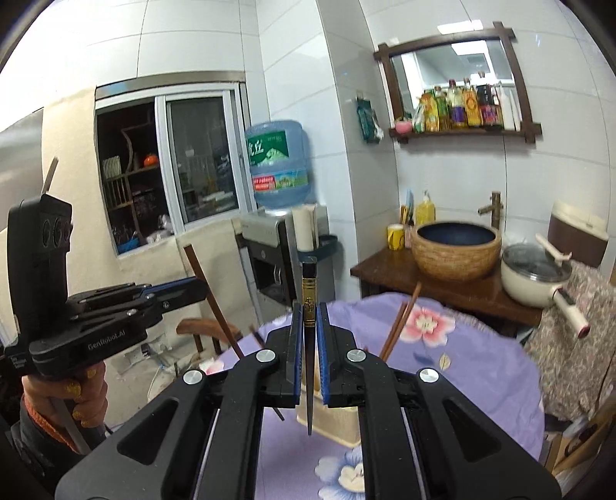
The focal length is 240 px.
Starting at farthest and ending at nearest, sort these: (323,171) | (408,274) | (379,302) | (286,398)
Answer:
1. (323,171)
2. (408,274)
3. (379,302)
4. (286,398)

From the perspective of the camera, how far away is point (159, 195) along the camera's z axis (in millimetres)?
1034

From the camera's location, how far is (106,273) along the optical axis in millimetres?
754

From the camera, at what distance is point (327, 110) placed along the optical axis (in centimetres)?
88.4

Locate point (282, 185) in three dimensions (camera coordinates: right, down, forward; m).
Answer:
(-0.103, -0.261, 0.960)

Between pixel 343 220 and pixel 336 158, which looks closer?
pixel 336 158

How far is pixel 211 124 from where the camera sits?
41.68 inches

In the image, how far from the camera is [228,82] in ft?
3.214

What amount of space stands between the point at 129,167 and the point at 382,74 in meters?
1.397

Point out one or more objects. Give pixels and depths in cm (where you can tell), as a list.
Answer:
- cream utensil basket (339, 423): 27.9 cm
- dark chopstick (309, 289)

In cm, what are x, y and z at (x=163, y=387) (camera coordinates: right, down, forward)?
(-46.4, 44.9, 56.2)

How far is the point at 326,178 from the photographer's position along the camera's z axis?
1.031m

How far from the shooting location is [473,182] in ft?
2.837

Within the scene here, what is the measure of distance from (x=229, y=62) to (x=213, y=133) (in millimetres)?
428

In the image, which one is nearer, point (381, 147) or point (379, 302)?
point (379, 302)

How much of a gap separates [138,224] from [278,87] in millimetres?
1015

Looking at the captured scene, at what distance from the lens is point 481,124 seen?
2.202 ft

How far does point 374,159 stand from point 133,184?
1187mm
